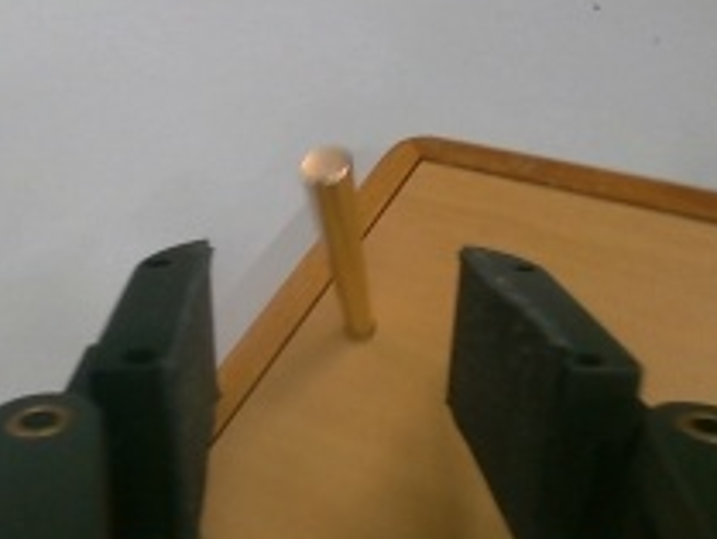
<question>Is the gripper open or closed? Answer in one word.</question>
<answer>Open</answer>
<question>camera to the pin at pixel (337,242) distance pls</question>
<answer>about 0.13 m</answer>
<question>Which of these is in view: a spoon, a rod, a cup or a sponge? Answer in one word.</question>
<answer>Rod</answer>
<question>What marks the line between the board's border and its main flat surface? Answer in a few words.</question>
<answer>A thin dark line</answer>
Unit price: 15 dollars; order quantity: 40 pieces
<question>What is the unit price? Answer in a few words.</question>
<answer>15 dollars</answer>
